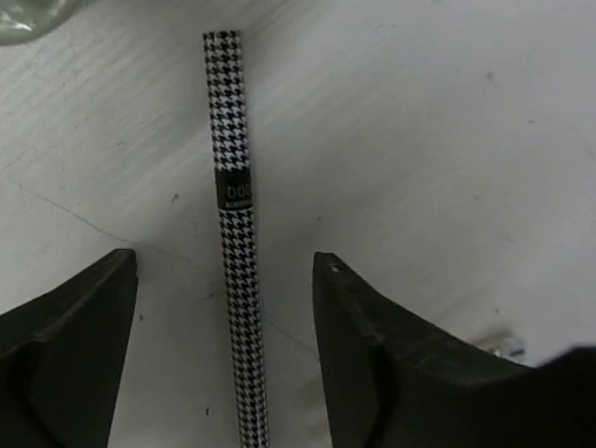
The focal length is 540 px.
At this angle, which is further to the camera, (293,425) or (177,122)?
(293,425)

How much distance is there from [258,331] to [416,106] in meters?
0.078

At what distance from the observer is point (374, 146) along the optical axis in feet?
0.496

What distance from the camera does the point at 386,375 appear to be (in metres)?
0.077

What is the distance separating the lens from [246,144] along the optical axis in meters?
0.143

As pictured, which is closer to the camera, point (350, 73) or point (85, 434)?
point (85, 434)

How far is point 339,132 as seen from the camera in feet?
0.487

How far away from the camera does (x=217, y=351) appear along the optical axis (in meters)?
0.162

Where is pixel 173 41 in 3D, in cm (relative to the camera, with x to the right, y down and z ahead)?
(-3.2, -4.7, 13.5)

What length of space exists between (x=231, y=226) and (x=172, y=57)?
0.156ft

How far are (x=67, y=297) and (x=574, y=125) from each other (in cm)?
14.1

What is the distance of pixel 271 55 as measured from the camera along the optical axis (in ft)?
0.458

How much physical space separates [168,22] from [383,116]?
62mm

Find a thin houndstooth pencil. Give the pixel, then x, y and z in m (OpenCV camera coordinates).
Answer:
(236, 267), at (-0.017, 0.012, 0.152)

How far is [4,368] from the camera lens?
0.068 meters

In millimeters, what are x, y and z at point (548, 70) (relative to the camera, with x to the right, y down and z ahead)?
(68, -42, 153)

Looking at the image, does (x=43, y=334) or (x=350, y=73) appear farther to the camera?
(x=350, y=73)

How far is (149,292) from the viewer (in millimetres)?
153
